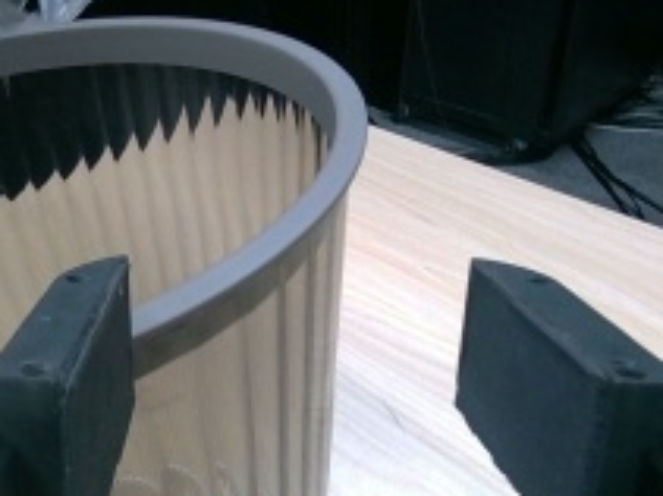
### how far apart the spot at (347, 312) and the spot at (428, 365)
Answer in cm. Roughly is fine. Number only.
8

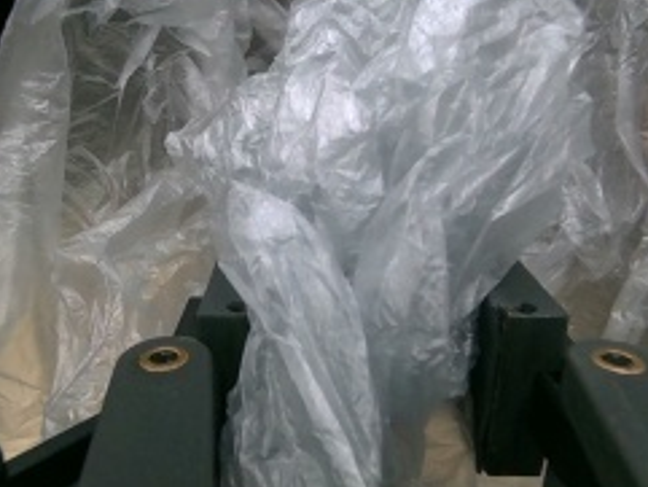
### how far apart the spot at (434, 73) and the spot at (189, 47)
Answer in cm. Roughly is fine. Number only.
11

